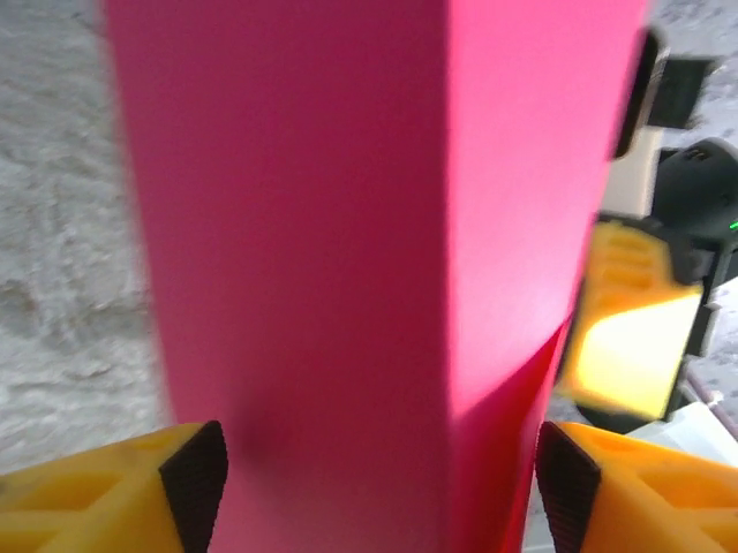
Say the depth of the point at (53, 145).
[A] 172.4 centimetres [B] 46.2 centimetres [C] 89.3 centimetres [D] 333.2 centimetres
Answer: B
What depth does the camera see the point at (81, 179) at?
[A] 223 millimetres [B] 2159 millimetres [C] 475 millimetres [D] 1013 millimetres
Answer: C
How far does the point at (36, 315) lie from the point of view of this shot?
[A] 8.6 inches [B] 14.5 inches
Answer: B
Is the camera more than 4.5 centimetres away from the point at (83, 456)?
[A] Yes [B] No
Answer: A
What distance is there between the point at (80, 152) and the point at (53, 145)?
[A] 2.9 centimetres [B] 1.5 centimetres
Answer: A
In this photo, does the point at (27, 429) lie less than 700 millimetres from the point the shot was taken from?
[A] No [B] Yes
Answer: B
